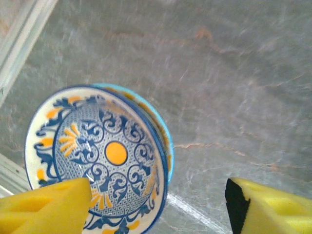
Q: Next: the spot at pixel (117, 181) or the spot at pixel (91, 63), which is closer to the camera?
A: the spot at pixel (117, 181)
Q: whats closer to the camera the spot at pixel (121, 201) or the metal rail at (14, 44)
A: the spot at pixel (121, 201)
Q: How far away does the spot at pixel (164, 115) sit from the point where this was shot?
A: 9 inches
